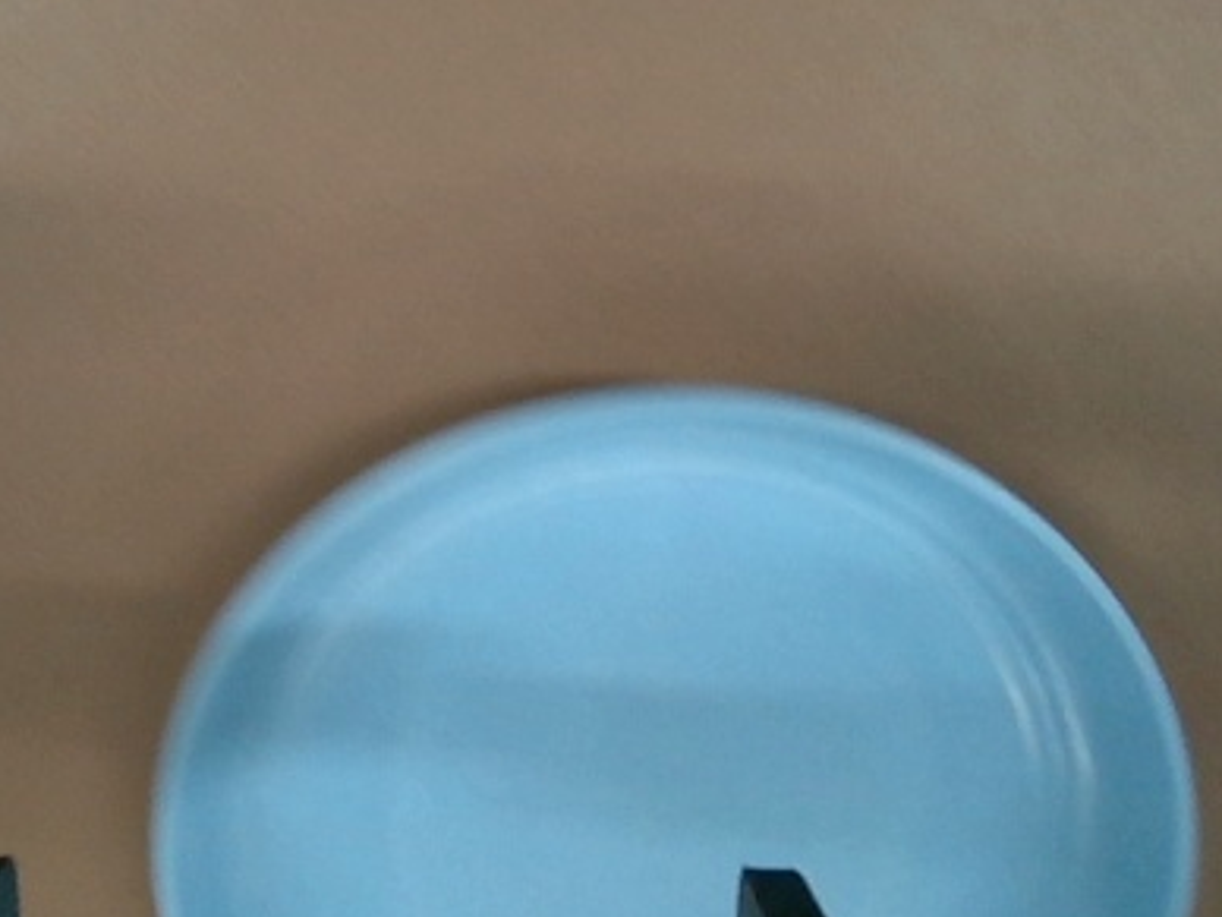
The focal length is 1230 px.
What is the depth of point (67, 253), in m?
0.233
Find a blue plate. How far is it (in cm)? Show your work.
Location: (625, 647)
Endpoints: (162, 911), (1158, 675)
Apparent size = sqrt((1158 - 162)^2 + (911 - 675)^2) = 1024 px
Actual size: about 19.2 cm
Depth = focal length * actual size / apparent size = 1230 * 19.2 / 1024 = 23.1 cm
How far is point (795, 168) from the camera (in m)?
0.223
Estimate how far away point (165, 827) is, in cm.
23.5
